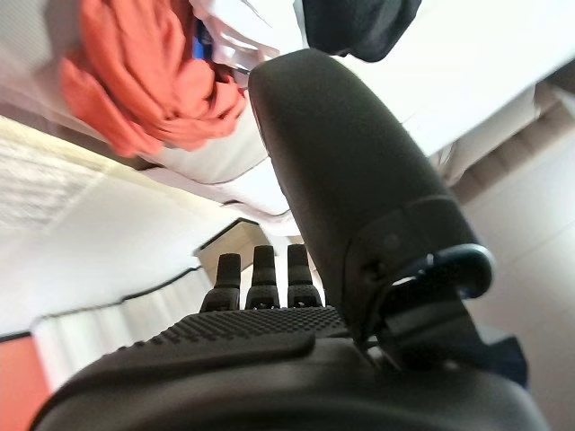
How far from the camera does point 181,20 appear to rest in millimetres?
281

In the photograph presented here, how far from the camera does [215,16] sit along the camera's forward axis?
0.27 meters

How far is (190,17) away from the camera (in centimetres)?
28.6

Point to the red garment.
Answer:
[148, 81]

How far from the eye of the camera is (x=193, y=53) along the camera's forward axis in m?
0.31
